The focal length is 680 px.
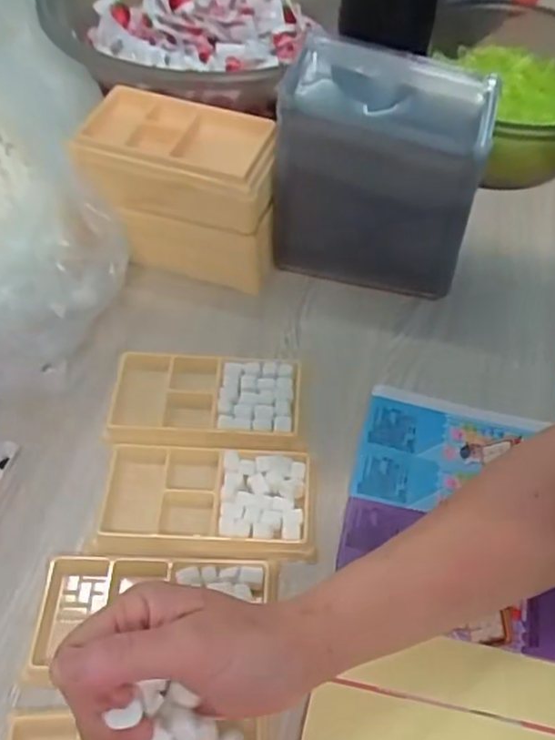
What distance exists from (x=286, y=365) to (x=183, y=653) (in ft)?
0.862

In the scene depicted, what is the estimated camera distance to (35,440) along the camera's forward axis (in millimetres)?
466

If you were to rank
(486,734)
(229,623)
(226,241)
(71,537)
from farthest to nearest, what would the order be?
(226,241) → (71,537) → (486,734) → (229,623)

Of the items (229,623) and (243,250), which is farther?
(243,250)

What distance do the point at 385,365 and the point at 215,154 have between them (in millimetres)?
206

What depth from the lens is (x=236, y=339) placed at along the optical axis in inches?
21.51

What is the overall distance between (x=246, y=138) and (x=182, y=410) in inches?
8.18

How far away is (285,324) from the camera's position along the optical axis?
544 millimetres

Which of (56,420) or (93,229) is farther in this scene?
(93,229)

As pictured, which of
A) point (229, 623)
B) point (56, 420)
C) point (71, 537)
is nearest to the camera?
point (229, 623)

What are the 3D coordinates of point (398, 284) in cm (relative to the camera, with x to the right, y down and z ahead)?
(9.8, -6.3, 56.0)

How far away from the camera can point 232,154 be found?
0.552 m

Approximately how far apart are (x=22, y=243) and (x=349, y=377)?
0.262 m

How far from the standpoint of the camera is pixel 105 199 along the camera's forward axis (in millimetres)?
549

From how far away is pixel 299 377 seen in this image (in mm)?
487

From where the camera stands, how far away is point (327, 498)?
1.399 feet

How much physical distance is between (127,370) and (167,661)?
0.278 metres

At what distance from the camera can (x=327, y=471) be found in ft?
1.440

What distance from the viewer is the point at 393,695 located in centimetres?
33.8

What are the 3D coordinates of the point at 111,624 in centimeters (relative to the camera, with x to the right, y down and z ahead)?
(-7.1, 11.1, 28.2)

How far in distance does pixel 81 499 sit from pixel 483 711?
275 millimetres

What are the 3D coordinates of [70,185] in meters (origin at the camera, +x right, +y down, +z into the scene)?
(-0.155, -0.132, 0.562)

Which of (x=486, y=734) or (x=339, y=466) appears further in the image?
(x=339, y=466)
